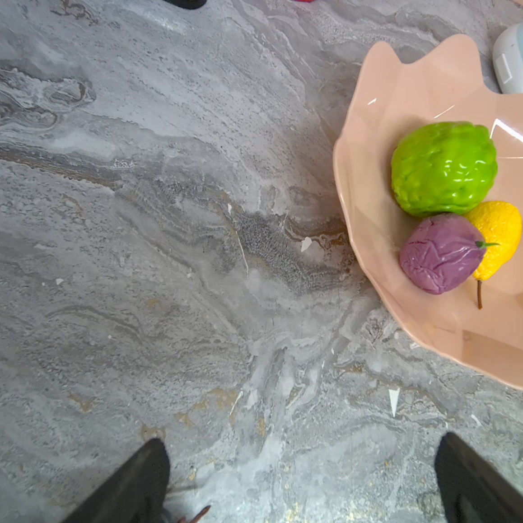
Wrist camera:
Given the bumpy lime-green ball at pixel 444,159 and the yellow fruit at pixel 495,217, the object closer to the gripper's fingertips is the bumpy lime-green ball.
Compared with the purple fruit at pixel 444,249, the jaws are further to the left in the image.
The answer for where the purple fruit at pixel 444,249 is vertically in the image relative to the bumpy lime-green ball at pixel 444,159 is down.
